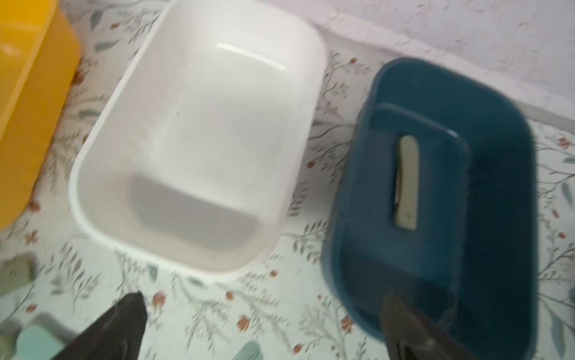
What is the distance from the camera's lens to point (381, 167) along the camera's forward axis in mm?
295

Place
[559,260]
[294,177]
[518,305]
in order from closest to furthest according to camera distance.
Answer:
[294,177] < [518,305] < [559,260]

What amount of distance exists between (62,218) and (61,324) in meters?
0.085

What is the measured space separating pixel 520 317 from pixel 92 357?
287mm

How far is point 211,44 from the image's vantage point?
0.940 ft

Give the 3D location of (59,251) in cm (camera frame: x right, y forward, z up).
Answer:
(-20.9, 21.1, -6.1)

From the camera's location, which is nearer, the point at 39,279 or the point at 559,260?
the point at 39,279

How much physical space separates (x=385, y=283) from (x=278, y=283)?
10.7cm

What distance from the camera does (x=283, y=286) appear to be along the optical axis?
0.801 feet

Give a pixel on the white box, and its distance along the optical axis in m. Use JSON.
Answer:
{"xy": [219, 122], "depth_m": 0.271}

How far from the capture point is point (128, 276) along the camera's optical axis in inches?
8.60

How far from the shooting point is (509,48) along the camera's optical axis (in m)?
0.343

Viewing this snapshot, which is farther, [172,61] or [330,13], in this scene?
[330,13]

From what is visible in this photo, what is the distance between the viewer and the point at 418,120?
1.043ft

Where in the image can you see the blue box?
[346, 243]

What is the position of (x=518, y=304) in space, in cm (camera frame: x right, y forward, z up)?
(18.4, 22.5, -9.3)

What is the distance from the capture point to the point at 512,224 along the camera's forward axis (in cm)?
25.1

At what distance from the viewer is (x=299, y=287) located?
0.247 meters

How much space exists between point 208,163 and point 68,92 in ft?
0.565
